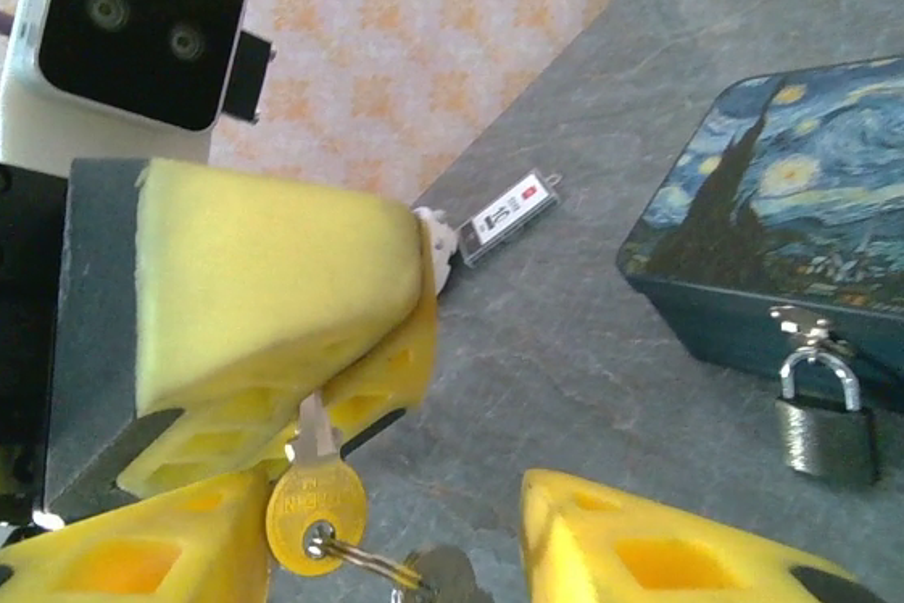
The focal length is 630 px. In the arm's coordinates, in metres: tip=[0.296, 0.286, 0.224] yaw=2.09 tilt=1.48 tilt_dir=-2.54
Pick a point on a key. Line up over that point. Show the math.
Key: pixel (318, 489)
Spot straight below the gripper: (397, 499)
Offset right in the image ≈ -0.005 m
Offset up in the image ≈ -0.001 m
Image right, in the arm's axes = (cos(yaw), sin(yaw)) = (cos(2.09), sin(2.09)) = (-0.496, 0.868)
Image up, in the arm's axes = (-sin(yaw), cos(yaw)) = (-0.868, -0.496)
Move = offset right × image right + offset up × image up = -0.005 × (-0.496, 0.868) + (-0.001) × (-0.868, -0.496) = (0.003, -0.004) m
New position = tip + move = (0.296, 0.286) + (0.003, -0.004) = (0.299, 0.282) m
Length of the move = √(0.003² + (-0.004)²) = 0.005 m
Already lined up (within 0.02 m)? 0.005 < 0.02, so yes
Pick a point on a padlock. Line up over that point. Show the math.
Padlock: pixel (827, 436)
Spot straight below the gripper: (397, 499)
Offset right in the image ≈ 0.061 m
Offset up in the image ≈ 0.105 m
Image right, in the arm's axes = (cos(yaw), sin(yaw)) = (cos(2.09), sin(2.09)) = (-0.496, 0.868)
Image up, in the arm's axes = (-sin(yaw), cos(yaw)) = (-0.868, -0.496)
Move = offset right × image right + offset up × image up = 0.061 × (-0.496, 0.868) + 0.105 × (-0.868, -0.496) = (-0.121, 0.001) m
New position = tip + move = (0.296, 0.286) + (-0.121, 0.001) = (0.175, 0.287) m
Length of the move = √((-0.121)² + 0.001²) = 0.121 m
Already lined up (within 0.02 m)? 0.121 ≥ 0.02, so no
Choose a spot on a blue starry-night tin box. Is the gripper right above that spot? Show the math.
Blue starry-night tin box: pixel (777, 210)
Spot straight below the gripper: (397, 499)
Offset right in the image ≈ 0.093 m
Offset up in the image ≈ 0.163 m
Image right, in the arm's axes = (cos(yaw), sin(yaw)) = (cos(2.09), sin(2.09)) = (-0.496, 0.868)
Image up, in the arm's axes = (-sin(yaw), cos(yaw)) = (-0.868, -0.496)
Move = offset right × image right + offset up × image up = 0.093 × (-0.496, 0.868) + 0.163 × (-0.868, -0.496) = (-0.188, 0.000) m
New position = tip + move = (0.296, 0.286) + (-0.188, 0.000) = (0.108, 0.286) m
Length of the move = √((-0.188)² + 0.000²) = 0.188 m
Lined up (within 0.02 m)? 0.188 ≥ 0.02, so no
